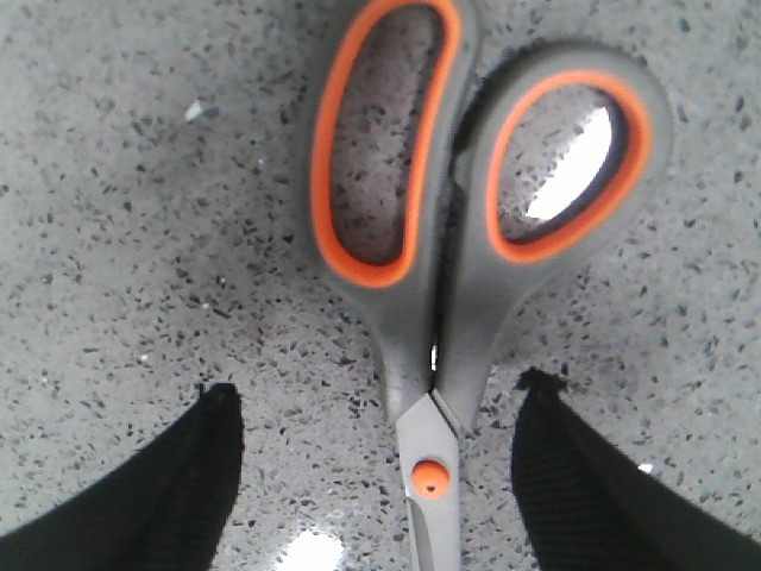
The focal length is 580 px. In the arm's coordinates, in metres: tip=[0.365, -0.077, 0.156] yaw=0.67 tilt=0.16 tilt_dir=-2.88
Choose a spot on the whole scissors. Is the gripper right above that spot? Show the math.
Whole scissors: at (495, 270)
Going straight down, the gripper lands at: (393, 367)
Error right in the image ≈ 0.022 m
Error up in the image ≈ 0.026 m
Image right, in the arm's axes = (cos(yaw), sin(yaw)) = (cos(0.67), sin(0.67)) = (0.784, 0.621)
Image up, in the arm's axes = (-sin(yaw), cos(yaw)) = (-0.621, 0.784)
Move = error right × image right + error up × image up = 0.022 × (0.784, 0.621) + 0.026 × (-0.621, 0.784) = (0.001, 0.034) m
New position = tip + move = (0.365, -0.077) + (0.001, 0.034) = (0.366, -0.043) m
Length of the move = √(0.001² + 0.034²) = 0.034 m
Lined up (within 0.02 m)? 0.034 ≥ 0.02, so no
